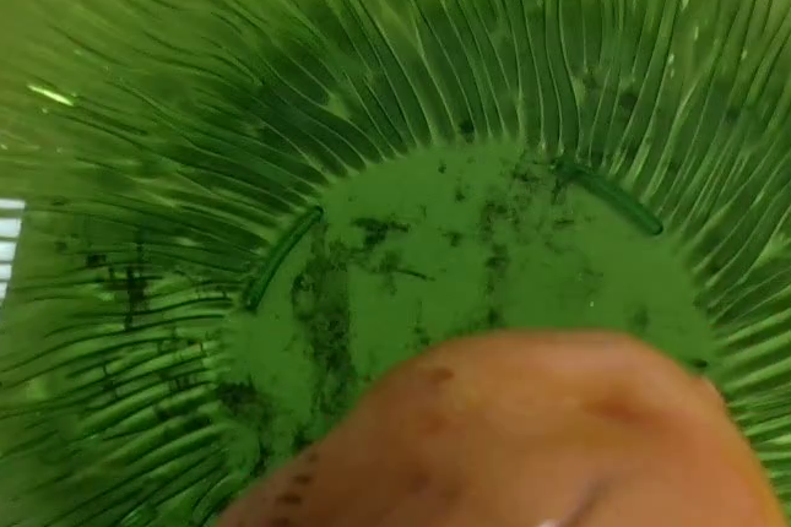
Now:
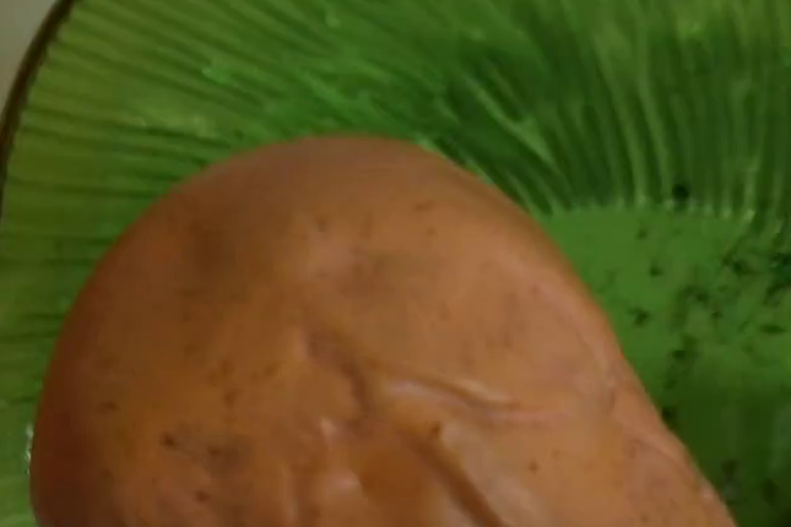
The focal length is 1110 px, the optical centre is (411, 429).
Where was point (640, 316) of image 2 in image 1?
[454, 237]
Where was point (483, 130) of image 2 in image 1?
[298, 112]
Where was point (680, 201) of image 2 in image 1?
[467, 135]
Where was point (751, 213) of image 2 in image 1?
[525, 132]
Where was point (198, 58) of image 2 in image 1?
[45, 75]
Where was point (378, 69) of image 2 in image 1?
[200, 68]
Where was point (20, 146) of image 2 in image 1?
out of view
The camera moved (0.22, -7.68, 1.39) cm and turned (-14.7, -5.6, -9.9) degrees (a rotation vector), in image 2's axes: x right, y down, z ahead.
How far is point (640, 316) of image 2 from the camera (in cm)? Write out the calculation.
In image 1: (454, 237)
Lens distortion: small
With the camera's turn undone = (454, 237) rotated by (14.7, 5.6, 9.9) degrees = (633, -58)
Parallax in y = -58 - 316 = -374 px
Pixels from centre = -58 - 429 = -487 px
Depth = (focal length * move down - pixels from centre * move ahead) / parallax = (1110 * (-7.68) - (-487) * 1.39) / (-374) = (-8524.8 - (-676.93)) / (-374) = -7847.87 / (-374) = 21.0 cm
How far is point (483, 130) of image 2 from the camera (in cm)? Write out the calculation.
In image 1: (298, 112)
Lens distortion: small
With the camera's turn undone = (298, 112) rotated by (14.7, 5.6, 9.9) degrees = (489, -233)
Parallax in y = -233 - 130 = -363 px
Pixels from centre = -233 - 429 = -662 px
Depth = (focal length * move down - pixels from centre * move ahead) / parallax = (1110 * (-7.68) - (-662) * 1.39) / (-363) = (-8524.8 - (-920.18)) / (-363) = -7604.62 / (-363) = 20.9 cm
